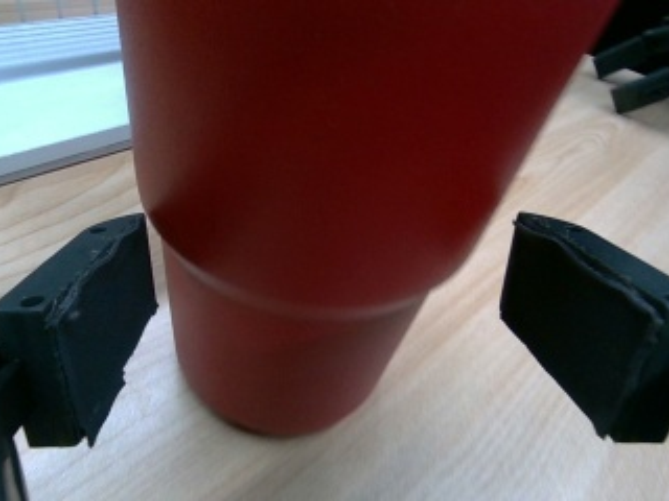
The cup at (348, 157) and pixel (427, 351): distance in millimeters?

approximately 128 mm

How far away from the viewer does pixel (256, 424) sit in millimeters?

approximately 131 mm

